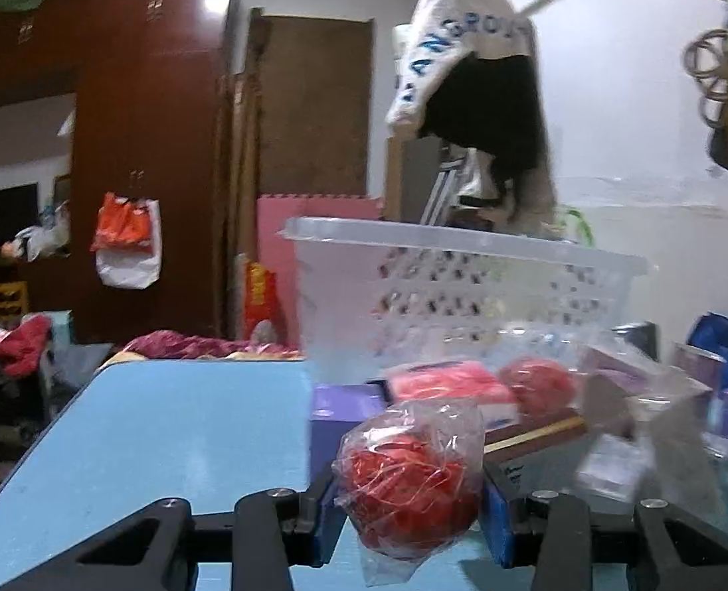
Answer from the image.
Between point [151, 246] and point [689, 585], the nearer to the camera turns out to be point [689, 585].
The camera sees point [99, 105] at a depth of seven feet.
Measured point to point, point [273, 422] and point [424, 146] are nine feet apart.
